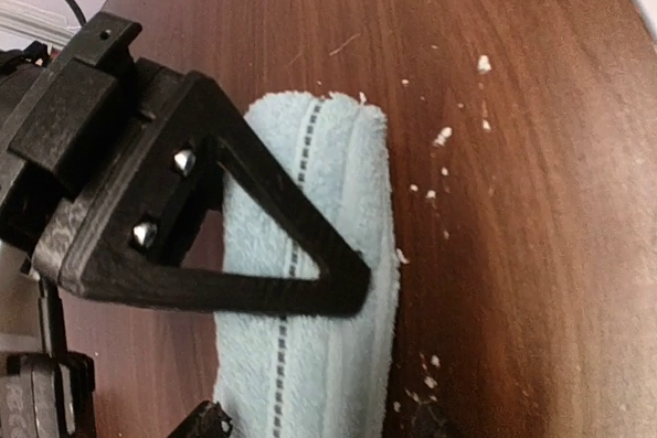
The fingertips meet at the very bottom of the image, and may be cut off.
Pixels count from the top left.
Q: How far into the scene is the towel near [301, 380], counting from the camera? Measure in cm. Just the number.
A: 9.8
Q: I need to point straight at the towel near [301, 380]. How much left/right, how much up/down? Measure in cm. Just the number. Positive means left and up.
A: (0.4, 0.8)
